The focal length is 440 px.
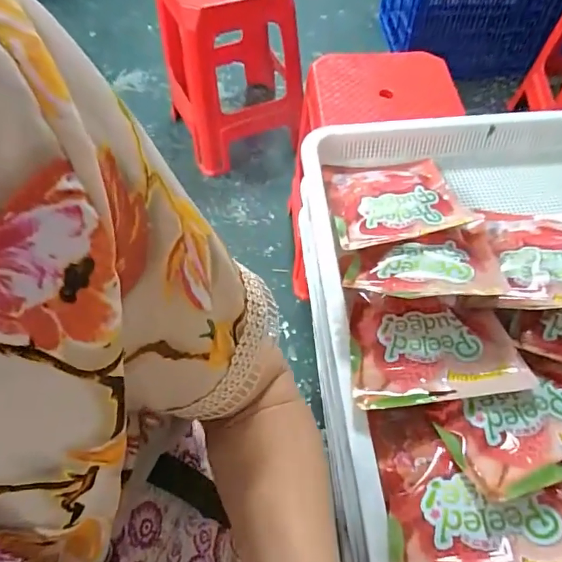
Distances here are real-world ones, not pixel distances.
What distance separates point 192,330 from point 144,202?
57 millimetres

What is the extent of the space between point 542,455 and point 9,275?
14.57 inches

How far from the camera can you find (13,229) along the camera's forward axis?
0.369 feet

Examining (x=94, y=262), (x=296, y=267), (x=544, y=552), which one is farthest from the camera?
(x=296, y=267)

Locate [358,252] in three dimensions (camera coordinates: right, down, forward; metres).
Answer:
(0.084, -0.029, 0.472)

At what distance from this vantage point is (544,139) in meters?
0.634

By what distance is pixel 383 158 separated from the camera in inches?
24.98

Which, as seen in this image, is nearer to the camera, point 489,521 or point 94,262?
point 94,262

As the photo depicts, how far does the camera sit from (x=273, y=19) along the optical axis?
1.279 metres

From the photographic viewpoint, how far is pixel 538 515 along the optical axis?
30.1 cm

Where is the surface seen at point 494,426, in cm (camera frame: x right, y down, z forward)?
(17.8, 12.2, 35.1)

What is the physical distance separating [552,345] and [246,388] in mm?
330

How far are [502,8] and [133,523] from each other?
201.7 cm

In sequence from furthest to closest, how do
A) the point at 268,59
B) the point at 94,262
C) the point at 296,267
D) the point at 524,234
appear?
the point at 268,59 > the point at 296,267 > the point at 524,234 > the point at 94,262

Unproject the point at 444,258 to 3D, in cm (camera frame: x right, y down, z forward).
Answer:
(16.9, -2.3, 45.0)

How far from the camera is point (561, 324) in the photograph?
0.419m

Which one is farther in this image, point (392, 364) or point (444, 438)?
point (392, 364)

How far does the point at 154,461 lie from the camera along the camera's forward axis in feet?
0.997

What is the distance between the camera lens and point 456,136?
2.034 feet

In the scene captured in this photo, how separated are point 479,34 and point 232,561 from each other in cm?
202.0

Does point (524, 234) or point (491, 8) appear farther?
point (491, 8)

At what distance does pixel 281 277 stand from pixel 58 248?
1.136 metres

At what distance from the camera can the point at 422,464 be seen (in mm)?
354
